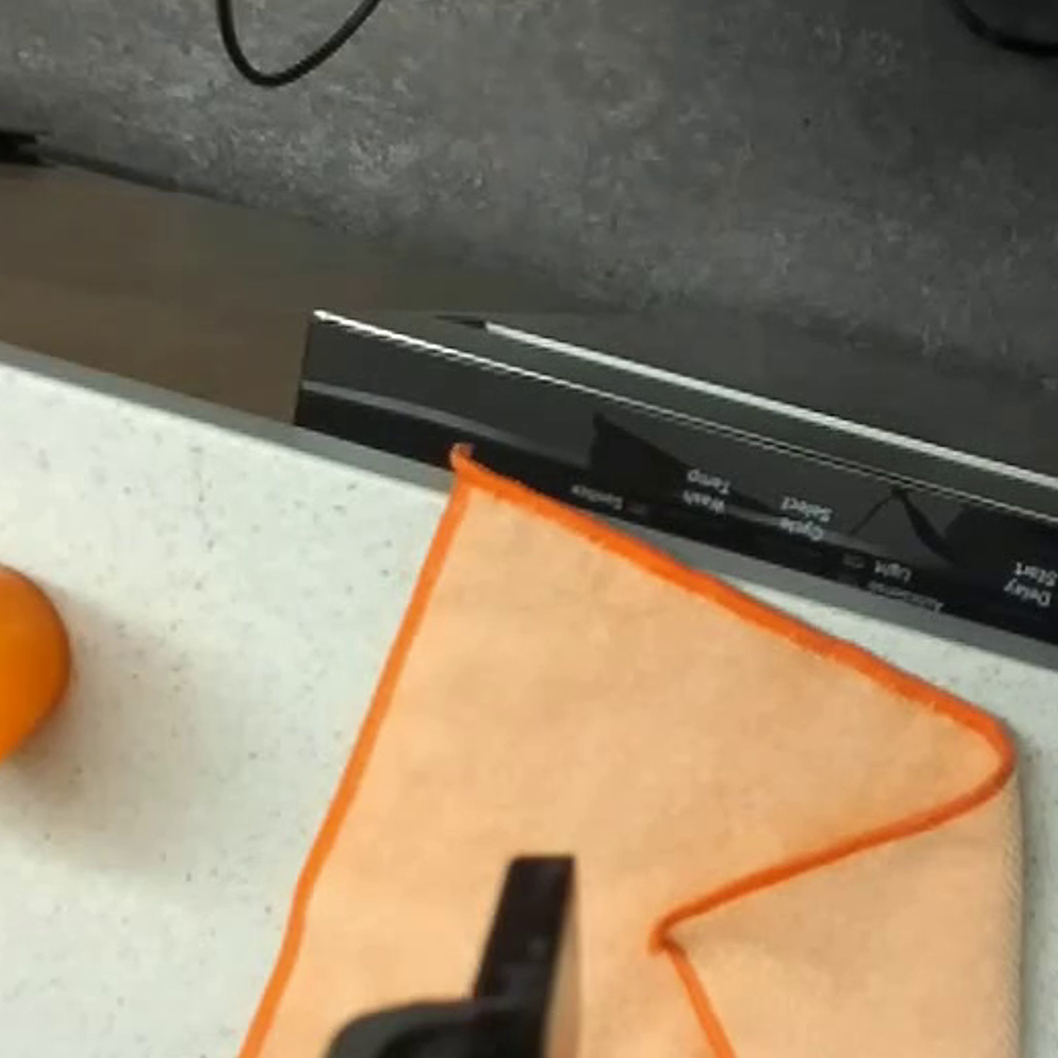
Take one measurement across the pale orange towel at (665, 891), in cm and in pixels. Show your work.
Actual span ≈ 19.8 cm
Opposite edges: (345, 771), (1018, 1025)
Span in pixels = √((1018 - 345)² + (1025 - 771)²) = 719 px
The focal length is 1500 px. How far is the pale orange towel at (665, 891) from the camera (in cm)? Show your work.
Distance = focal length × actual span / span in pixels = 1500 × 19.8 / 719 = 41.3 cm
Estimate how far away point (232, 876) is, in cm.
45.2
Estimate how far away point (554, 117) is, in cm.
114.2
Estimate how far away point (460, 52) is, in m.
1.149
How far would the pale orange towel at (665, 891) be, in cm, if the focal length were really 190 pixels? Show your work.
Distance = focal length × actual span / span in pixels = 190 × 19.8 / 719 = 5.2 cm
